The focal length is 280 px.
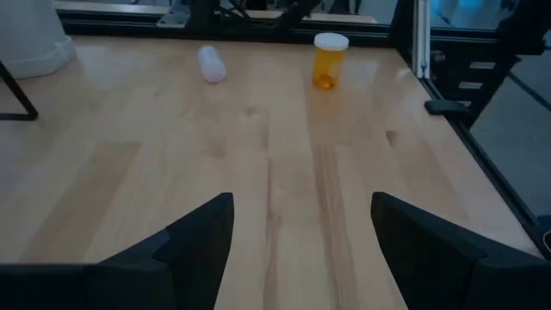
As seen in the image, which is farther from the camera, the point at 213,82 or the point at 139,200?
the point at 213,82

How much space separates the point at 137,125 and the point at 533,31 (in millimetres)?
693

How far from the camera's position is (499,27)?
0.529 m

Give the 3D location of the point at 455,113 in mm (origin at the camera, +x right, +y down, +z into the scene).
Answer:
(238, -59, 370)

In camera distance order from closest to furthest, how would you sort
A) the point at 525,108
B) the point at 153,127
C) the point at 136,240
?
the point at 136,240
the point at 153,127
the point at 525,108

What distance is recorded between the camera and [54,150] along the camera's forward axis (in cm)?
29.7

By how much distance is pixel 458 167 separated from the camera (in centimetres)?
30.7

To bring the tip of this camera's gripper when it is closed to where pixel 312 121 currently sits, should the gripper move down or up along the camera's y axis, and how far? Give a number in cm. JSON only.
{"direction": "up", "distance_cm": 6.5}

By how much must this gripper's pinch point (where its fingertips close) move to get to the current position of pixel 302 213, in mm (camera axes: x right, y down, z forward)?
(12, 32, 144)

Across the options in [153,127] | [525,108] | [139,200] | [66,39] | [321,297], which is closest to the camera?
[321,297]

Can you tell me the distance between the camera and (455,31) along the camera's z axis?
525mm

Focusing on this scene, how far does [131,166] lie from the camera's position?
11.21 inches

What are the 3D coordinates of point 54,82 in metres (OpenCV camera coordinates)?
(-0.320, -0.108, 0.395)

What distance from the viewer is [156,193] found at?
0.861 ft

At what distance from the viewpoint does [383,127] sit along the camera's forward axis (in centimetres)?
35.5

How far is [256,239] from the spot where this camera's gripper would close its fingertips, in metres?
0.136

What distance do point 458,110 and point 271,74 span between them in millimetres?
269

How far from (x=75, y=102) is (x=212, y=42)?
25.6 cm

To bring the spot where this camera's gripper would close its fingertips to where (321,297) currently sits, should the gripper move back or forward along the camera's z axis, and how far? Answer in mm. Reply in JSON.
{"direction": "forward", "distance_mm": 92}

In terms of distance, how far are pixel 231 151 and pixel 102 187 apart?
5.09 inches

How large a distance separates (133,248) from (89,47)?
55.0cm

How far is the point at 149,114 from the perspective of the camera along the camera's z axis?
1.146 feet

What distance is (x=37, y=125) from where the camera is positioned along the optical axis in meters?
0.324

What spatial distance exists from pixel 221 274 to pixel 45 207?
0.795ft

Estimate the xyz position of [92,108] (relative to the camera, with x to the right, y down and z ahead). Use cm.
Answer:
(-23.7, -6.2, 35.4)

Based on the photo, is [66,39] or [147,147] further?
[66,39]

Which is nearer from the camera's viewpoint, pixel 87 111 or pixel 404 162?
pixel 404 162
